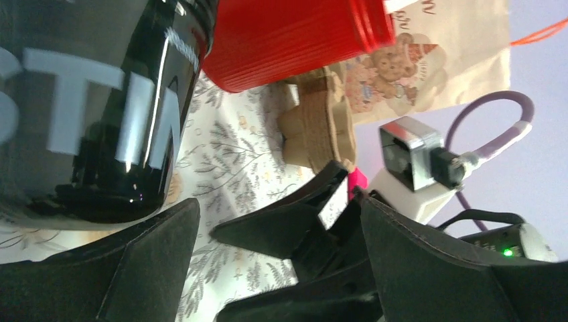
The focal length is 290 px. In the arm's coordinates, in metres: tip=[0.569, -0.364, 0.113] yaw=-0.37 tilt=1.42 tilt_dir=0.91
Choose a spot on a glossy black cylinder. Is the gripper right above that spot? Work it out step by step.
Glossy black cylinder: at (82, 180)
Where the gripper would land: (157, 215)
Offset right in the image ≈ -0.078 m
Offset up in the image ≈ -0.008 m, after correcting for the viewing angle (in raw pixels, the point is above the landing spot)
Image right, in the arm's axes = (cos(yaw), sin(yaw)) = (cos(-0.37), sin(-0.37)) = (0.932, -0.362)
Image up, in the arm's axes = (-sin(yaw), cos(yaw)) = (0.362, 0.932)
Move = offset right * image right + offset up * image up = -0.078 * (0.932, -0.362) + (-0.008) * (0.362, 0.932) = (-0.076, 0.021) m
Goal = tip + move = (0.569, -0.364) + (-0.076, 0.021) = (0.493, -0.343) m
Distance to move = sqrt((-0.076)^2 + 0.021^2) = 0.079 m
Lined up (within 0.02 m)? 0.079 >= 0.02, so no
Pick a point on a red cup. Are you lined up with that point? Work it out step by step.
Red cup: at (280, 38)
Where the gripper would land: (157, 215)
Offset right in the image ≈ 0.019 m
Offset up in the image ≈ 0.130 m
Image right, in the arm's axes = (cos(yaw), sin(yaw)) = (cos(-0.37), sin(-0.37)) = (0.932, -0.362)
Image up, in the arm's axes = (-sin(yaw), cos(yaw)) = (0.362, 0.932)
Move = offset right * image right + offset up * image up = 0.019 * (0.932, -0.362) + 0.130 * (0.362, 0.932) = (0.065, 0.114) m
Goal = tip + move = (0.569, -0.364) + (0.065, 0.114) = (0.634, -0.250) m
Distance to move = sqrt(0.065^2 + 0.114^2) = 0.131 m
Lined up (within 0.02 m)? 0.131 >= 0.02, so no
